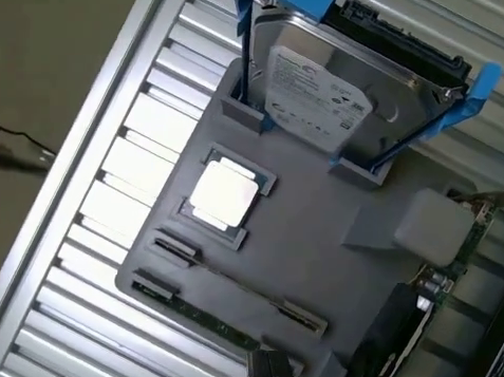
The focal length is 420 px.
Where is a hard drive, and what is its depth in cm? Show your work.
Location: (352, 85)
Edges: (253, 29), (427, 123)
Apparent span = sqrt((427 - 253)^2 + (123 - 29)^2) = 198 px
True span ≈ 9.6 cm
Depth = focal length * true span / apparent span = 420 * 9.6 / 198 = 20.4 cm
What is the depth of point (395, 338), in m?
0.25
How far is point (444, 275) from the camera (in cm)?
25.3
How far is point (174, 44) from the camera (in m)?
0.34
